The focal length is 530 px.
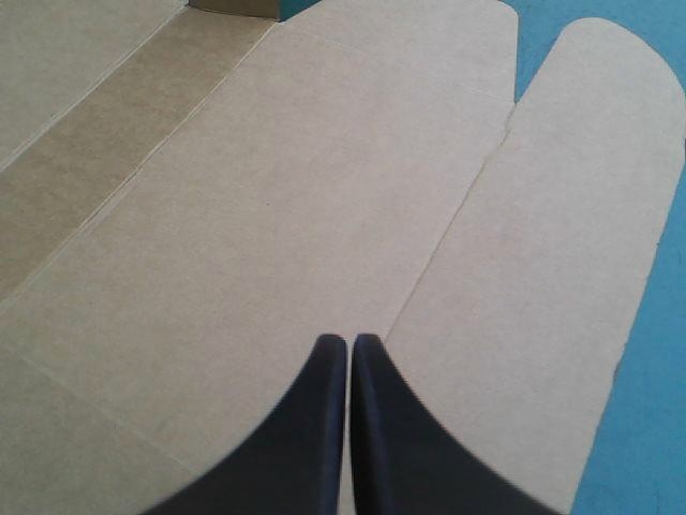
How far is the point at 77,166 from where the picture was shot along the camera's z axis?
1.098 ft

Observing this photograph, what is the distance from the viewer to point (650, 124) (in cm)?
32.2

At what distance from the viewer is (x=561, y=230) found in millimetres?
287

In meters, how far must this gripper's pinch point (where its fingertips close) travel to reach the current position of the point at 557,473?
0.15

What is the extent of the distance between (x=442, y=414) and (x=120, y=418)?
148mm

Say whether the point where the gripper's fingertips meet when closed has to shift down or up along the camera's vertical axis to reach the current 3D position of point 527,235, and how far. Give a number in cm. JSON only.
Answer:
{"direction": "up", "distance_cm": 3.1}

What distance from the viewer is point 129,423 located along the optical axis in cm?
24.6

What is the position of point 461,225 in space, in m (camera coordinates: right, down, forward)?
(0.066, -0.004, 0.293)

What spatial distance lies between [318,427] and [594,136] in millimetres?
299

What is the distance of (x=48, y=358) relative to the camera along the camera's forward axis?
266 mm

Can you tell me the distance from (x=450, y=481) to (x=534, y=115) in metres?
0.31

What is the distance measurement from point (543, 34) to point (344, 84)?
0.14 meters

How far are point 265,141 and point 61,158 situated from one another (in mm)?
130

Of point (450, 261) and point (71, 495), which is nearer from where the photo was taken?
point (71, 495)

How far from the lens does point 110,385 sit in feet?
0.84

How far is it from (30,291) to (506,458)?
0.25 metres

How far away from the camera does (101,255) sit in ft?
0.98

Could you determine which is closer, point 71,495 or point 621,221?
point 71,495

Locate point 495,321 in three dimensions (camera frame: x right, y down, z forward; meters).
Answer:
(0.076, 0.044, 0.261)

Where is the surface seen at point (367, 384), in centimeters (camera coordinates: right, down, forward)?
(0.5, 2.7, 9.5)

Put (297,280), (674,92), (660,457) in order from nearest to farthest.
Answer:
(660,457) → (297,280) → (674,92)

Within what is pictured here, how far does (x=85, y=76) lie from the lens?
1.257 feet

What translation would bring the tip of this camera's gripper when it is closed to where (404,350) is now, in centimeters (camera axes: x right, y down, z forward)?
(2.9, 2.5, 13.3)

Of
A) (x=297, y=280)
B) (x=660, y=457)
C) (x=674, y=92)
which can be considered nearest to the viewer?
(x=660, y=457)

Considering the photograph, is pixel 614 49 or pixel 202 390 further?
pixel 614 49

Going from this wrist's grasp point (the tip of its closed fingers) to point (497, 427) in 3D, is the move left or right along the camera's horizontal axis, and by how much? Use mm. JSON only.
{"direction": "right", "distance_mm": 67}

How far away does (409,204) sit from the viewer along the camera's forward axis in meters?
0.30
